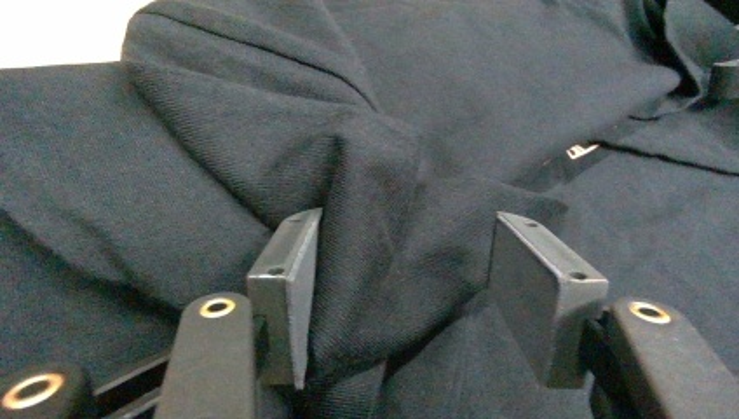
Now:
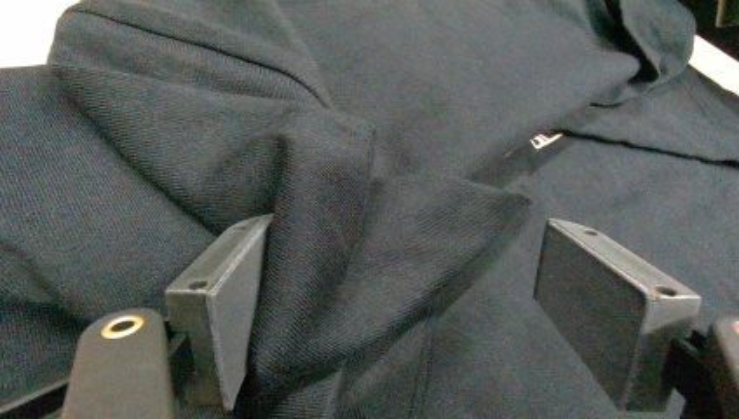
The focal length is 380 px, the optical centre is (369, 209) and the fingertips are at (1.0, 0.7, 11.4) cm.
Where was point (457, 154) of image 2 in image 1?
[496, 160]
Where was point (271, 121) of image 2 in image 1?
[325, 121]
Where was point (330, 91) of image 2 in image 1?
[376, 95]
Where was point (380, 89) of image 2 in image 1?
[423, 95]
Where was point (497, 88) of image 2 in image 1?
[536, 97]
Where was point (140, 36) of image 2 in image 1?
[204, 37]
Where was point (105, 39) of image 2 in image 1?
[172, 39]
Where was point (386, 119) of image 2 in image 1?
[428, 124]
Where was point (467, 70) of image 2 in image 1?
[507, 79]
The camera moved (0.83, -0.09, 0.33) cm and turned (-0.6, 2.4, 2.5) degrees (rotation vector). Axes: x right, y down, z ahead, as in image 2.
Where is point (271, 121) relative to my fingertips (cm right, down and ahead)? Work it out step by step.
In image 1: (325, 121)
Lens distortion: small
Corrected for the turn = (325, 121) rotated by (0.6, -2.4, -2.5) degrees = (305, 119)
Disparity in x = 305 - 271 = 34 px
Pixels from centre = 305 - 369 = -64 px
Depth = (focal length × move right - pixels from centre × move ahead) / disparity = (380 × 0.83 - (-64) × 0.33) / 34 = (315.4 - (-21.12)) / 34 = 336.52 / 34 = 9.9 cm
Right of the camera = (x - centre x) × depth / focal length = (271 - 369) × 9.9 / 380 = -2.6 cm
Down from the camera = (y - centre y) × depth / focal length = (121 - 209) × 9.9 / 380 = -2.3 cm
From the fingertips = (right, down, depth) - fingertips = (-2.6, -2.3, 9.9) - (1.0, 0.7, 11.4) = (-3.6, -3.0, -1.5) cm
Between the fingers? no
